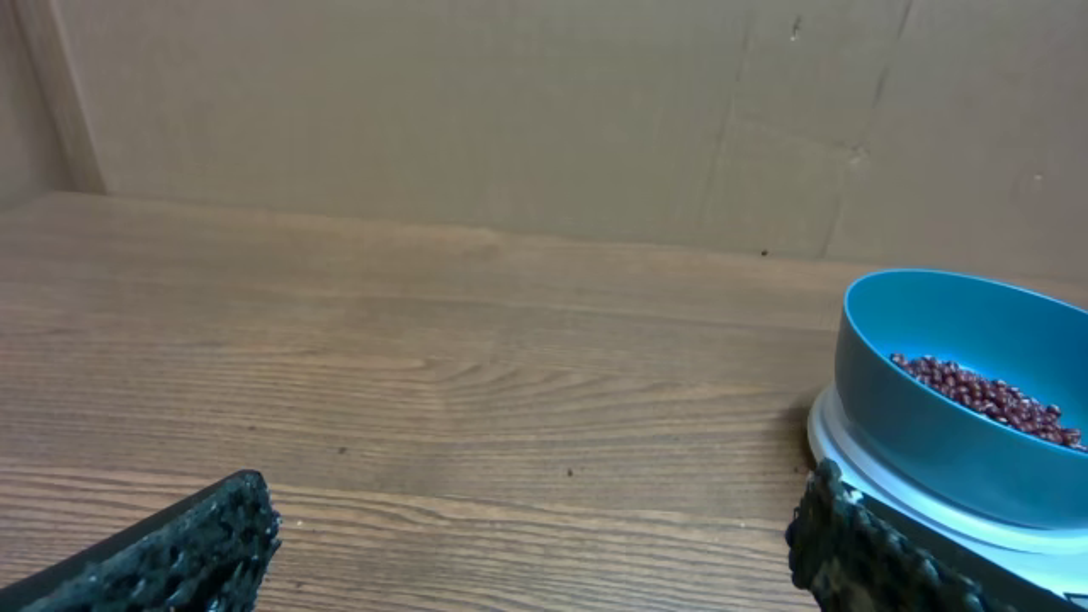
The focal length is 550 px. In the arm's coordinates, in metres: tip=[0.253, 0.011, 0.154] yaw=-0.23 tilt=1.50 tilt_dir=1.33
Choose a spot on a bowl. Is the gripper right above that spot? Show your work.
Bowl: pixel (952, 424)
Going straight down, the gripper lands: below the image
Offset right in the image: about 0.189 m
Offset up in the image: about 0.118 m
Image right, in the arm's axes = (cos(yaw), sin(yaw)) = (cos(-0.23), sin(-0.23)) = (0.974, -0.228)
Image up, in the arm's axes = (-sin(yaw), cos(yaw)) = (0.228, 0.974)
Move = offset right * image right + offset up * image up = 0.189 * (0.974, -0.228) + 0.118 * (0.228, 0.974) = (0.211, 0.072) m
Target = tip + move = (0.253, 0.011) + (0.211, 0.072) = (0.464, 0.083) m
Length of the move = sqrt(0.211^2 + 0.072^2) = 0.223 m
Lined up (within 0.02 m)? 0.223 >= 0.02, so no
